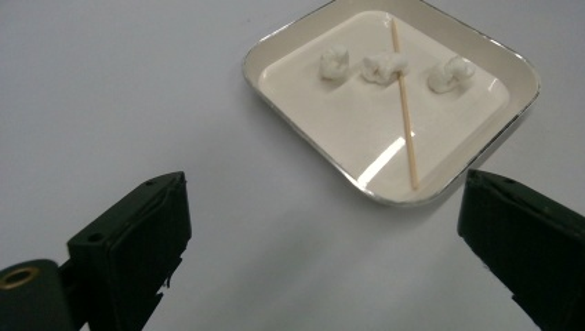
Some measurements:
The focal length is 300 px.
Prompt: Is point [119, 46] further away from the camera than point [44, 222]?
Response: yep

Prompt: Is point [501, 144] further away from the camera than point [160, 228]?
Response: yep

Prompt: Is point [351, 277] further away from the camera than the thin wooden skewer at [403, 109]?
Response: nope

Prompt: Is point [400, 14] further away from the camera than point [409, 88]?
Response: yep

Prompt: Point [351, 277] to the thin wooden skewer at [403, 109], how far? Say it as you would aloud.
Response: eleven centimetres

Prompt: From point [119, 46], how far is point [44, 222]? Say it as you would aloud.
Response: fourteen centimetres

Prompt: What is the true 3D distance from point [400, 14] to point [501, 144]? Say it as you would aloud.
Response: thirteen centimetres

